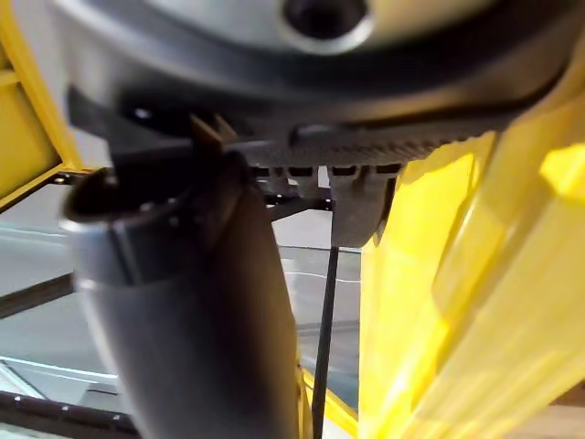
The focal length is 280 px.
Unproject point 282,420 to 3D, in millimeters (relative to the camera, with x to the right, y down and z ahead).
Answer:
(-4, 50, 71)

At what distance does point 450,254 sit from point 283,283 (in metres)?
0.06

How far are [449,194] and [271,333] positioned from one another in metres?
0.08

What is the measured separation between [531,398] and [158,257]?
0.15 metres

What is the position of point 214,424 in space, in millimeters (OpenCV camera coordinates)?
(-19, 44, 62)

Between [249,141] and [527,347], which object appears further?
[527,347]

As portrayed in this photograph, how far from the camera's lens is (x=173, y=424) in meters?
0.06

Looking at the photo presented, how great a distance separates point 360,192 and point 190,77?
0.09m

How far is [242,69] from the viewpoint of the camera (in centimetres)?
4.8

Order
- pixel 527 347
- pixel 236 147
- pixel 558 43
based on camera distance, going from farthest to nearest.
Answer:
pixel 527 347, pixel 236 147, pixel 558 43

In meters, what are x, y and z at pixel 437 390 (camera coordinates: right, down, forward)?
(0.059, 0.071, 0.120)

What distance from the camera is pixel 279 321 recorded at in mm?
75

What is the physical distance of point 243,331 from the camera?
0.06 metres

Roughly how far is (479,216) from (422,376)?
79 mm

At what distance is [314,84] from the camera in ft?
0.16

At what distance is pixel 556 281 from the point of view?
72mm

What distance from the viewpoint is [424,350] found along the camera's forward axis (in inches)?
4.67

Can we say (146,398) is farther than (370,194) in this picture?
No

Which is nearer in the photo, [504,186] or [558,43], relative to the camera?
[558,43]

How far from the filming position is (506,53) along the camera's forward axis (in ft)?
0.15

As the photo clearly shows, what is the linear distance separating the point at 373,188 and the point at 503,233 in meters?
0.06

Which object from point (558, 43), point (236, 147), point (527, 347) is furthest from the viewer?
point (527, 347)

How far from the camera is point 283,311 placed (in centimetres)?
7.8
